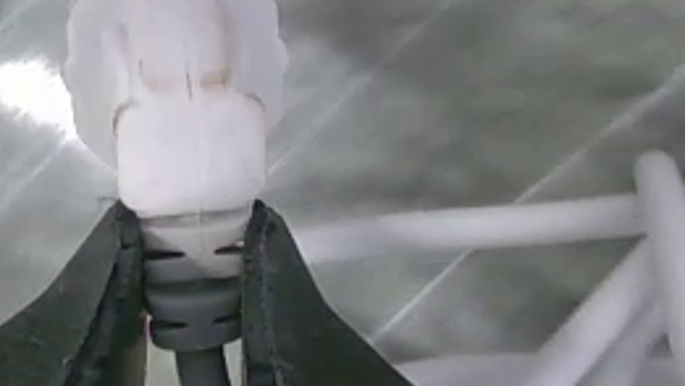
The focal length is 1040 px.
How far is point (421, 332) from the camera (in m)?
0.21
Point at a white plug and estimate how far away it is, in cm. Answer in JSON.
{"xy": [174, 40], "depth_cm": 12.9}
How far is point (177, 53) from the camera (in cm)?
12.8
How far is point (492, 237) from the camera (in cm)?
20.7
